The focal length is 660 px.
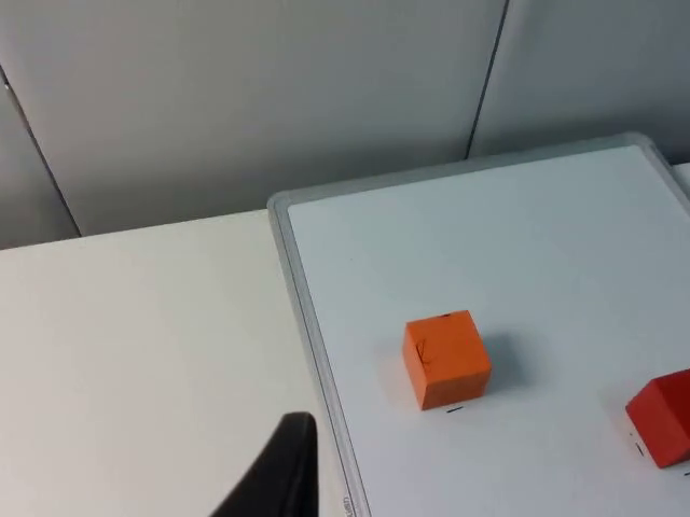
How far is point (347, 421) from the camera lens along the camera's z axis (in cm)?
49.8

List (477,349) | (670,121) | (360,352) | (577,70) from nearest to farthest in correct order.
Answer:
(477,349)
(360,352)
(577,70)
(670,121)

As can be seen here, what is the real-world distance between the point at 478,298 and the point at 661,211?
0.701ft

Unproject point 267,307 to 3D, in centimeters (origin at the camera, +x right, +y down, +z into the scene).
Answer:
(-6.9, 3.2, 56.3)

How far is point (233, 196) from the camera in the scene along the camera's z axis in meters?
0.673

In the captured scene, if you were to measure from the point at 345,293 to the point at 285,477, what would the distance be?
47.8 cm

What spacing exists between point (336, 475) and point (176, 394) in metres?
0.140

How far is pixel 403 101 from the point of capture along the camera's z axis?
0.618 m

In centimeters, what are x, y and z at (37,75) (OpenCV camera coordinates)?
(-24.3, -15.2, 51.9)

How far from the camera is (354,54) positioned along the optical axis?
0.564 metres

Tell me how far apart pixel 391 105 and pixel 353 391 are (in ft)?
0.894

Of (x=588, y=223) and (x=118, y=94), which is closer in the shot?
(x=118, y=94)

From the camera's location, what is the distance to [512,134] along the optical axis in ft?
2.248

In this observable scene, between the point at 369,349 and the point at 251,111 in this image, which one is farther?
the point at 251,111

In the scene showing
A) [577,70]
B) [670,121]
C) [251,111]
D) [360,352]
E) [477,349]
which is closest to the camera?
[477,349]

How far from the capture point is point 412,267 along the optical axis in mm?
585

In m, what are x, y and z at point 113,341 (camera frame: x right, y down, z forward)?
(-0.191, 0.058, 0.539)

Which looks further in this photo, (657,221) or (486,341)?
(657,221)

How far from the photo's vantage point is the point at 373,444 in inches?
19.21

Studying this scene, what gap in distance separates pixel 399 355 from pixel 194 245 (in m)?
0.215

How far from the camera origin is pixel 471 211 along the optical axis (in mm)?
625

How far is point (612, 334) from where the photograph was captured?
21.64 inches

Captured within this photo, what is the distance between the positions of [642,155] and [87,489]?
59.1 cm
